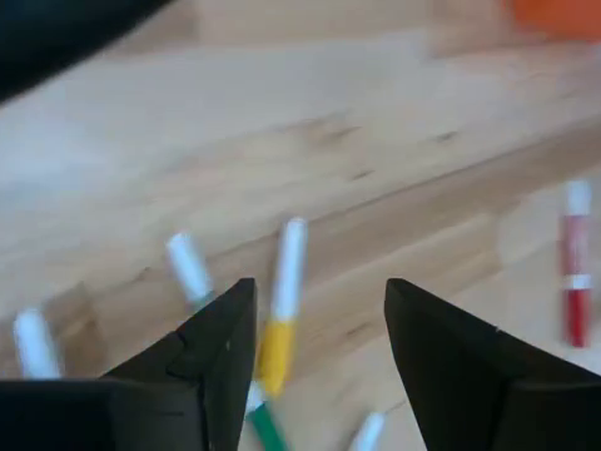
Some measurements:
**Question:** Check whether the surface at 361,286 lies at a greater depth than the surface at 466,331. Answer yes or no.
**Answer:** Yes.

**Question:** Would you say the surface at 58,351 sits under 300 mm away from the camera? Answer yes or no.
**Answer:** Yes.

**Question:** Can you measure the surface at 58,351 to the surface at 566,332? Reply in plain English.
**Answer:** A straight line from the surface at 58,351 to the surface at 566,332 would be 358 mm long.

**Question:** I want to know how far the surface at 97,196 is from the camera. Reply in plain English.
**Answer:** The distance between the lens and the surface at 97,196 is 172 mm.

**Question:** If I'm looking through this camera, how far away is the surface at 566,332? Reply in plain English.
**Answer:** The camera sees the surface at 566,332 at a depth of 330 mm.

